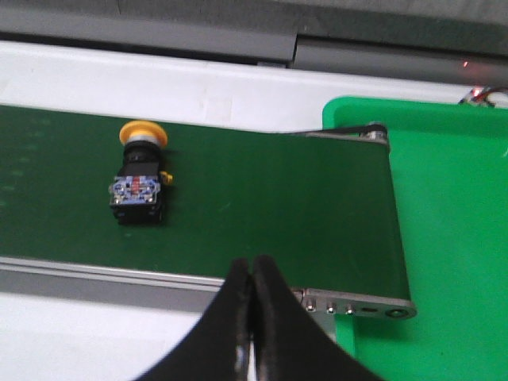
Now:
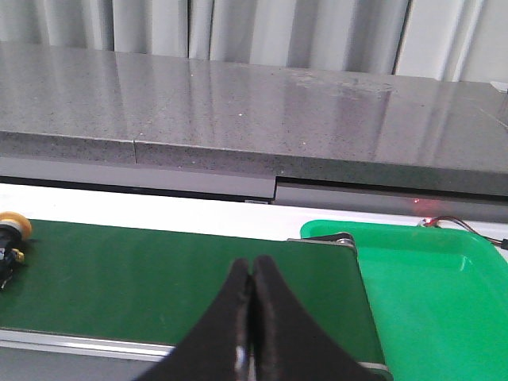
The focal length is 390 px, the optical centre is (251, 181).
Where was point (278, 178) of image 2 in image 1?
[299, 36]
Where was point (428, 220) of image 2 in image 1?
[477, 91]
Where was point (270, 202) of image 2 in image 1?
[288, 66]
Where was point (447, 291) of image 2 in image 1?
[486, 186]
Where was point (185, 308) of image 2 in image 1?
[182, 227]
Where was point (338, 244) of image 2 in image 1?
[368, 140]
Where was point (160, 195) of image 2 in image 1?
[154, 54]
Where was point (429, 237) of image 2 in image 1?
[474, 119]
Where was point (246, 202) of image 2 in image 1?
[259, 65]
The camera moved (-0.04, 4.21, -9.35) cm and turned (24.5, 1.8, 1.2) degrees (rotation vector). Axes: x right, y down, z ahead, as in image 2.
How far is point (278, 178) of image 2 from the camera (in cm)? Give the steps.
Match in image 1: (299, 36)
Lens distortion: small
With the camera's turn undone = (299, 36) rotated by (-24.5, -1.8, -1.2) degrees = (283, 208)
Shift in y = 208 - 178 = 30 px
Pixels from centre = 208 - 181 = 27 px
Depth = (focal length * move down - pixels from centre * move ahead) / shift = (390 * 4.21 - 27 * (-9.35)) / 30 = (1641.9 - (-252.45)) / 30 = 1894.35 / 30 = 63.1 cm
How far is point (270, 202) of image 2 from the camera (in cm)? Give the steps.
Match in image 1: (288, 66)
Lens distortion: small
With the camera's turn undone = (288, 66) rotated by (-24.5, -1.8, -1.2) degrees = (274, 236)
Shift in y = 236 - 202 = 34 px
Pixels from centre = 236 - 181 = 55 px
Depth = (focal length * move down - pixels from centre * move ahead) / shift = (390 * 4.21 - 55 * (-9.35)) / 34 = (1641.9 - (-514.25)) / 34 = 2156.15 / 34 = 63.4 cm
